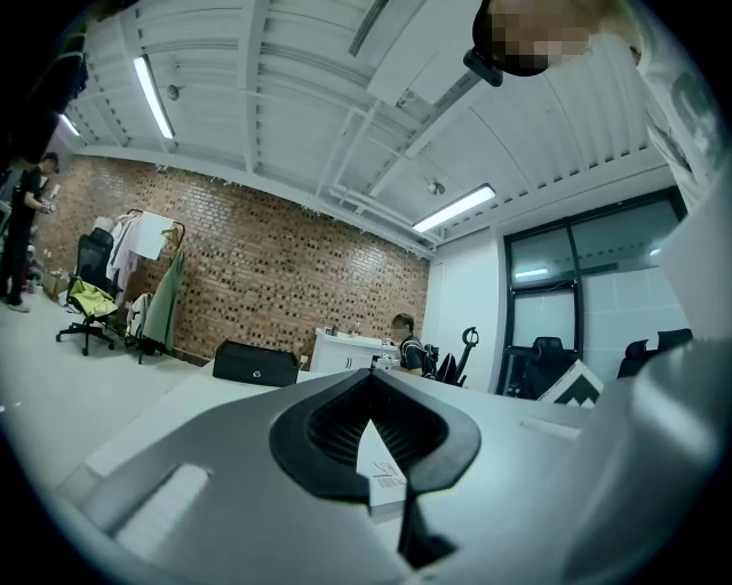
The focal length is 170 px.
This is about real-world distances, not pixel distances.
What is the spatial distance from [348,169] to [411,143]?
2.965 feet

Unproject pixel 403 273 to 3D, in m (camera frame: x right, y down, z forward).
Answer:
(0.628, -0.263, 2.923)

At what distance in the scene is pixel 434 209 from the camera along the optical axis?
95.00 inches

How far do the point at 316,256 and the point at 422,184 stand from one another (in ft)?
5.679

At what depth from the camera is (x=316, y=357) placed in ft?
6.387

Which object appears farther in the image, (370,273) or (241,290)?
(370,273)

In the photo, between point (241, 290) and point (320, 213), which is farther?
point (320, 213)

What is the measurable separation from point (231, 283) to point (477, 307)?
3226 mm

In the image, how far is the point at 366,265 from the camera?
263.0cm

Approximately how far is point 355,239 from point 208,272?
2.069m

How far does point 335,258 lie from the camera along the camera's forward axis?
242.6 cm

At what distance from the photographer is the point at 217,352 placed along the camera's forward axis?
1.156 ft

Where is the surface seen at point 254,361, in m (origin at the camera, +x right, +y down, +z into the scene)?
(-0.304, 0.198, 0.399)

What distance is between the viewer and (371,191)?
2148mm

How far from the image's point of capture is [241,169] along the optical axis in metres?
1.905

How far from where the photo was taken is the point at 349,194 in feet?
7.217

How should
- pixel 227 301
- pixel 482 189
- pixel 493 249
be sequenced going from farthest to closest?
1. pixel 493 249
2. pixel 227 301
3. pixel 482 189

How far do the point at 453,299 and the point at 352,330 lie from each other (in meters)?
1.623

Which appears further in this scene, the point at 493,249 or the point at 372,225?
the point at 372,225

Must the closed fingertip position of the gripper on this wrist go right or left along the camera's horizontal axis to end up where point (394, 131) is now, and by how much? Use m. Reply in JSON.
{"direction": "right", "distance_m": 0.272}

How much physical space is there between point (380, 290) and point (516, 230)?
2.284 metres

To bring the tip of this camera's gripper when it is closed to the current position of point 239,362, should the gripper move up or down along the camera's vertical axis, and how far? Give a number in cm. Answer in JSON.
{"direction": "down", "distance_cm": 14.4}

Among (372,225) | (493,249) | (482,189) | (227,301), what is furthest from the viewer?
(372,225)

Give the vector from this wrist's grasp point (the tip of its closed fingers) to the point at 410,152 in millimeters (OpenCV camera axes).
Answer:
(429, -1432, 1335)

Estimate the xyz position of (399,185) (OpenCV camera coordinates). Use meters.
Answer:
(0.447, -1.400, 2.108)

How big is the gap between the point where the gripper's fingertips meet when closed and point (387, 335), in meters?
2.651

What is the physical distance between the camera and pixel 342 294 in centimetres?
241.5
